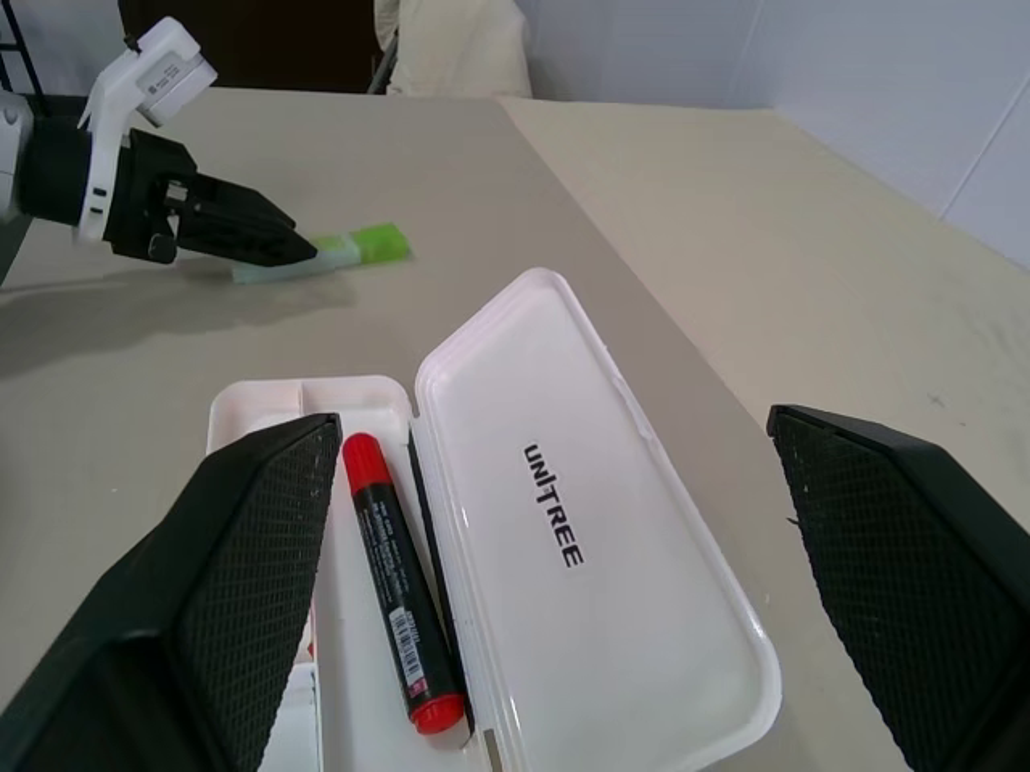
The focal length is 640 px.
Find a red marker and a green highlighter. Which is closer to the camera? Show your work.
Red marker: pixel (435, 700), depth ≈ 20.4 cm
Green highlighter: pixel (380, 242), depth ≈ 43.3 cm
Comparison: 20.4 < 43.3
Answer: red marker
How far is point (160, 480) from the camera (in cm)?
27.8
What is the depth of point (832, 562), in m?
0.084
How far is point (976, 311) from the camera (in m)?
0.474
